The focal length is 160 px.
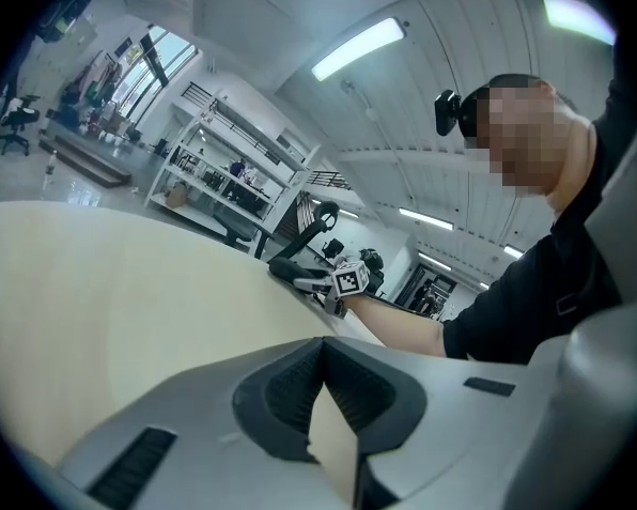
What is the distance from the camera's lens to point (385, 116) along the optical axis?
173.3cm

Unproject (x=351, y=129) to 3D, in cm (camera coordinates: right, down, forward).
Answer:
(57.4, -221.7, 242.5)

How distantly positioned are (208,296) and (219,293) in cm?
2.6

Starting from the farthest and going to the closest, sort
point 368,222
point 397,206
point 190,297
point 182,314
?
1. point 368,222
2. point 397,206
3. point 190,297
4. point 182,314

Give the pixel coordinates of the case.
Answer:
(289, 268)

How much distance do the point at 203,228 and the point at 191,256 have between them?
285.1 cm

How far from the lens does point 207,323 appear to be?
18.8 cm

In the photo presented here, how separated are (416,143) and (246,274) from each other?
8.968ft

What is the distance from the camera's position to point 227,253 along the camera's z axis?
0.413 metres

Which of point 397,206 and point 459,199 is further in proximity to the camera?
point 397,206

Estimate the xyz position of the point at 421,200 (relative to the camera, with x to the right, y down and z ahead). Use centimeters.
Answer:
(222.4, -118.5, 306.3)

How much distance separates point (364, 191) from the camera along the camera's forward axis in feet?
13.819

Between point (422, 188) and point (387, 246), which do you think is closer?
point (422, 188)

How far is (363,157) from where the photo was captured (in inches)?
109.68

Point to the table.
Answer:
(103,273)

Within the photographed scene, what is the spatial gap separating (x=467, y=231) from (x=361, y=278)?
391.3 cm

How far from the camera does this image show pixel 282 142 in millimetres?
7625

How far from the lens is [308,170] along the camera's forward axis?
2768 millimetres

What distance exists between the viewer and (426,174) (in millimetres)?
2289
